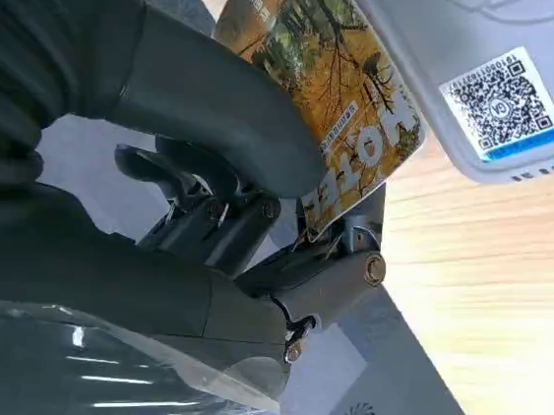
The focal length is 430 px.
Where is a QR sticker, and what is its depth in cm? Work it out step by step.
Location: (497, 97)
Opposite edges: (465, 130), (546, 89)
Size in the image = sqrt((546 - 465)**2 + (130 - 89)**2) = 91 px
Real size ~ 2.2 cm
Distance = focal length * real size / size in the image = 430 * 2.2 / 91 = 10.4 cm
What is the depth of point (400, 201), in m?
0.17
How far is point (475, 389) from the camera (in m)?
0.24
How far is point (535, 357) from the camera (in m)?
0.20
